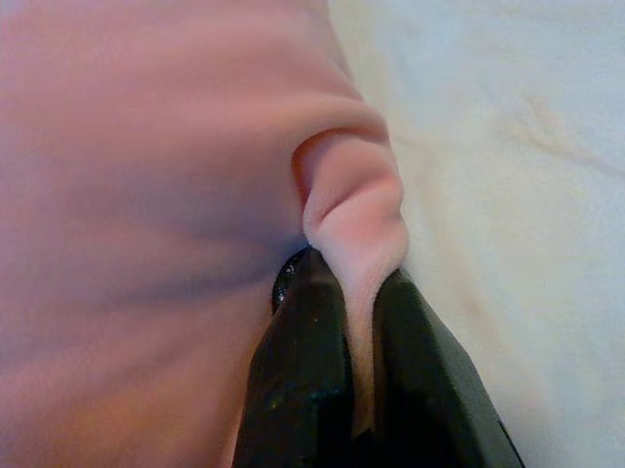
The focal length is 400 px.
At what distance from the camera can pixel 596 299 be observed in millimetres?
134

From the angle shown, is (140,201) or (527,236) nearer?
(140,201)

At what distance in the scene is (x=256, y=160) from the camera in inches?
3.18

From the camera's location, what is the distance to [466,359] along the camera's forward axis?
0.214 ft

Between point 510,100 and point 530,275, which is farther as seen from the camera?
point 510,100

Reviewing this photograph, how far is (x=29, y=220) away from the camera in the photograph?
7.2 centimetres

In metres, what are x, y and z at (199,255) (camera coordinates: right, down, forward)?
(-0.023, 0.005, 0.081)

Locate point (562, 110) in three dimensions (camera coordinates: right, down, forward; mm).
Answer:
(119, -58, 187)

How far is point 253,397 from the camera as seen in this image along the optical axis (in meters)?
0.061

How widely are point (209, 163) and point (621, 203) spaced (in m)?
0.158

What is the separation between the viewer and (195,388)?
76 mm

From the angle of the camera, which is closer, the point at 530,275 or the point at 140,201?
the point at 140,201

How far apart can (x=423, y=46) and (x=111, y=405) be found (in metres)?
0.260

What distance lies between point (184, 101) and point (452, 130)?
0.160m

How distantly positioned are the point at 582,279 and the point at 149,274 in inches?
5.62

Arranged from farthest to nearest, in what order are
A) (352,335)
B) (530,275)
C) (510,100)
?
(510,100)
(530,275)
(352,335)

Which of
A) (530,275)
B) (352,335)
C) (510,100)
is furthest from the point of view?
(510,100)

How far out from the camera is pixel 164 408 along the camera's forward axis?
2.88 inches

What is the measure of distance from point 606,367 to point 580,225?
54 mm

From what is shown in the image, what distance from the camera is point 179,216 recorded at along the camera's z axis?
7.8 centimetres

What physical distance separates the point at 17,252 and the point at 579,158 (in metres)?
0.198

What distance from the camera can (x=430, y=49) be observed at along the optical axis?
249mm

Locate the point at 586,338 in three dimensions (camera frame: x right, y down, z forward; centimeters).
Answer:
(9.0, 3.5, 12.9)
